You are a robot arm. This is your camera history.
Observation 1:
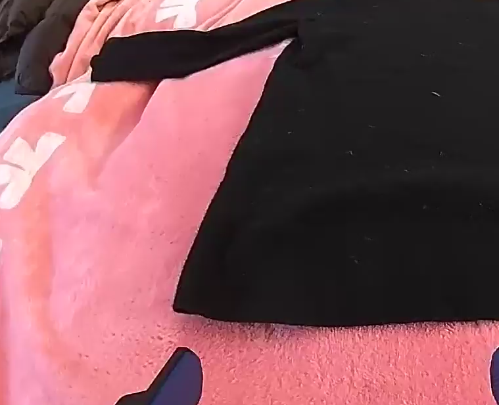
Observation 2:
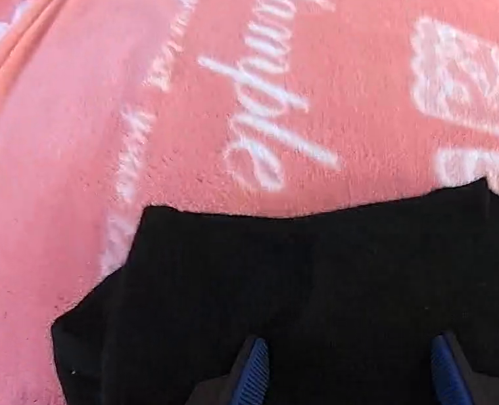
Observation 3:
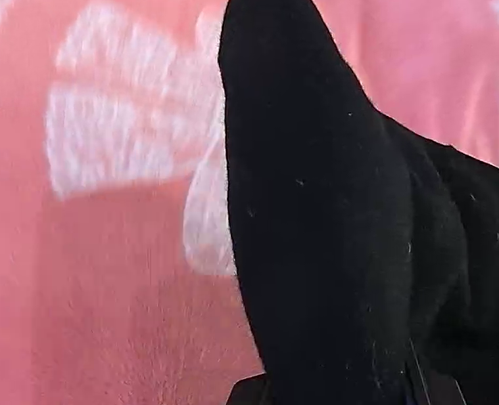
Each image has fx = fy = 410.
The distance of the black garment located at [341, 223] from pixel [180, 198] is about 22 centimetres.
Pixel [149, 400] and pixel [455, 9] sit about 72 centimetres from each other.
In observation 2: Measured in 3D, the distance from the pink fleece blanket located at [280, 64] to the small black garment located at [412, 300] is 13 centimetres.
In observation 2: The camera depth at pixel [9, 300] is 16 centimetres.
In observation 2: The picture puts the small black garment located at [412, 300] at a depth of 13 centimetres.
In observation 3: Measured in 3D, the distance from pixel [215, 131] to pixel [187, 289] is 14 centimetres.
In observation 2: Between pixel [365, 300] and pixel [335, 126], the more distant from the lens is pixel [335, 126].
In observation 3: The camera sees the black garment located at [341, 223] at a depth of 8 centimetres.
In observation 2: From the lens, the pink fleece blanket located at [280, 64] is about 20 centimetres away.
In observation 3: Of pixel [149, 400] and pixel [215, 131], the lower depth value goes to pixel [149, 400].
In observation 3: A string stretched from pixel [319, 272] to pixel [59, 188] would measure 22 centimetres.
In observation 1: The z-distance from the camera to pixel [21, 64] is 68 centimetres.
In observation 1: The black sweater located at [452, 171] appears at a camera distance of 21 centimetres.
